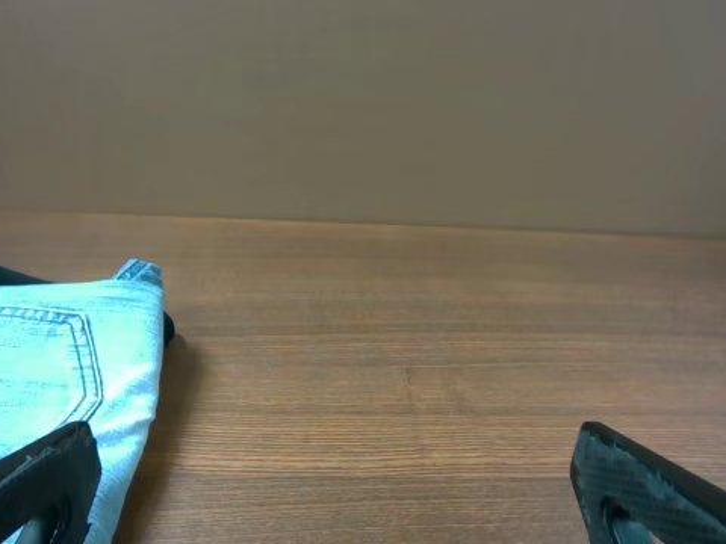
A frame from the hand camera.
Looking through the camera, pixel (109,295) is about 0.31 meters away.
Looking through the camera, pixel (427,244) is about 0.58 meters away.
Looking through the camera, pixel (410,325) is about 0.44 meters away.
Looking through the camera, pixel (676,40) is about 0.53 meters away.
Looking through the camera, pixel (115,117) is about 0.52 meters away.
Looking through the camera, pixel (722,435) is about 0.36 meters away.
